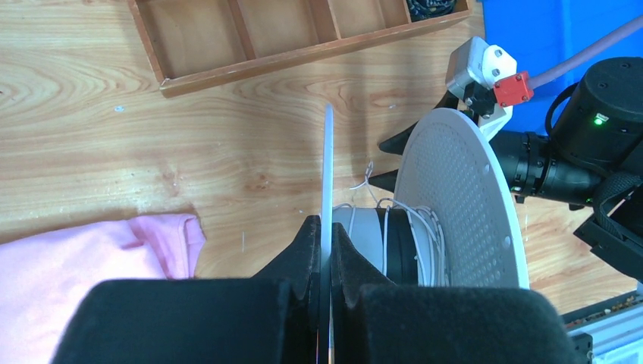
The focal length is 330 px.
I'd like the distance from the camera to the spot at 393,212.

It's 7.1 in away.

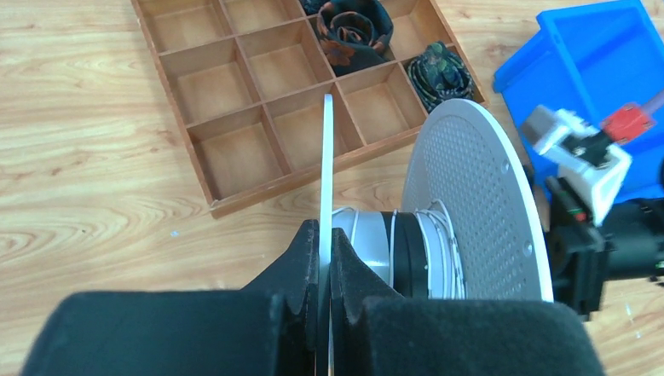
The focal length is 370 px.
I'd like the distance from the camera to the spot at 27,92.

It's 15.0 in away.

